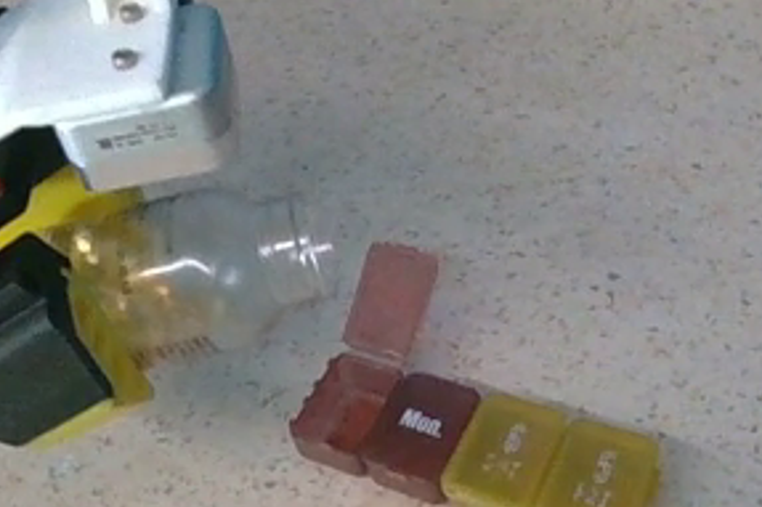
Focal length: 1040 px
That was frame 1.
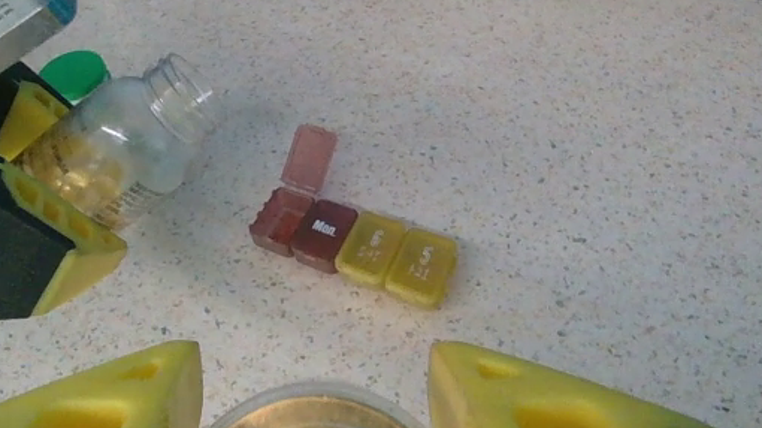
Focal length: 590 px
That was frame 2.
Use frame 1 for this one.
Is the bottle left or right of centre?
left
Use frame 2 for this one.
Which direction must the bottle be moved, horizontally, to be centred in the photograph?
right
